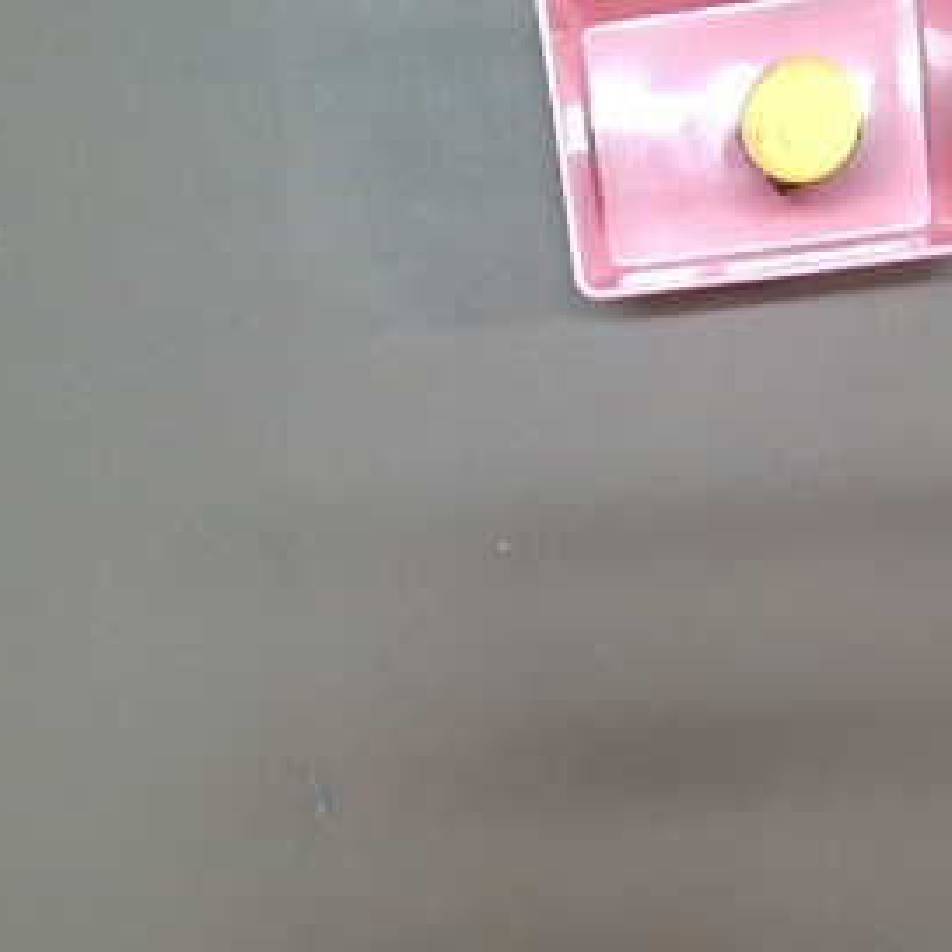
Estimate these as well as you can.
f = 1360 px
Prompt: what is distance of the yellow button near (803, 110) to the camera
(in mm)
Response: roughly 436 millimeters

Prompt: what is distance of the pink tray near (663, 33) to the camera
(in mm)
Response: roughly 506 millimeters

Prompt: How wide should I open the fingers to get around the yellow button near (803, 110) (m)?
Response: roughly 0.038 meters

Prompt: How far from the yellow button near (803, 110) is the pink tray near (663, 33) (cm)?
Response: roughly 10.0 centimeters

